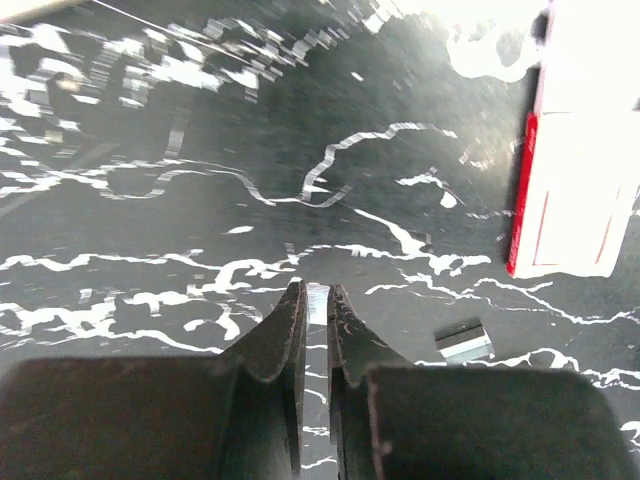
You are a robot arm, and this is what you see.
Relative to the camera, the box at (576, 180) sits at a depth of 14.6 cm.
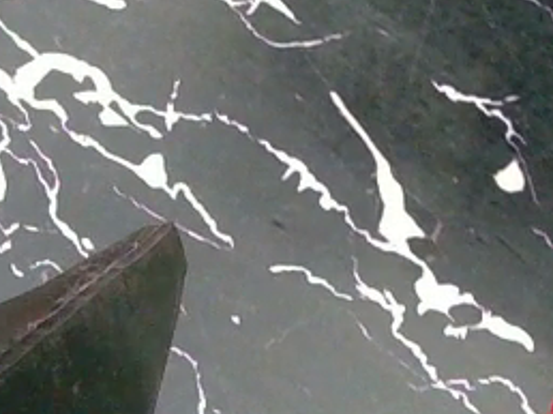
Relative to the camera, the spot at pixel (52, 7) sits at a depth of 19.4 cm.
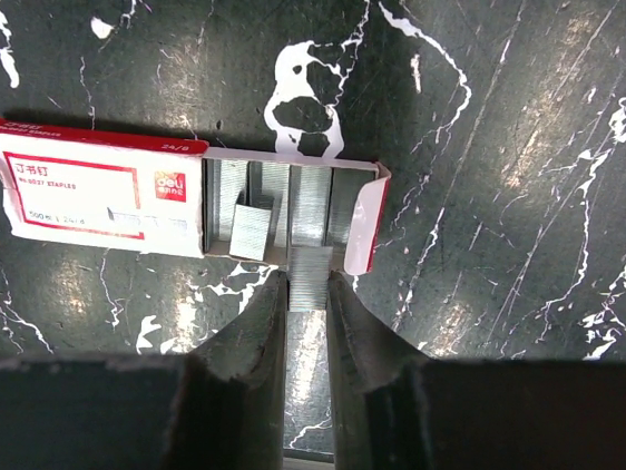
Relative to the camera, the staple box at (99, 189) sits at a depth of 13.8 cm.
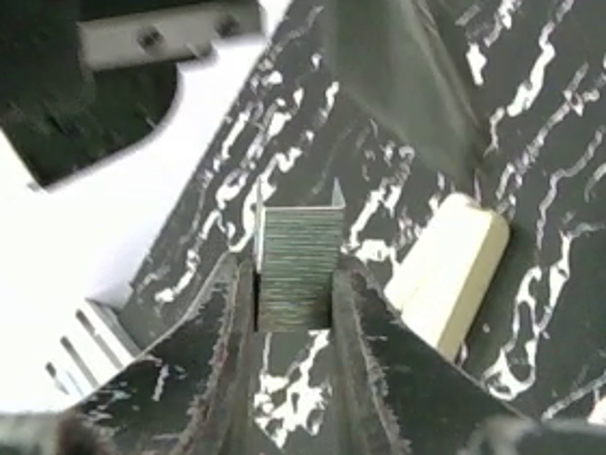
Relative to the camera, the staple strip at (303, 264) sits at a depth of 13.3 cm.
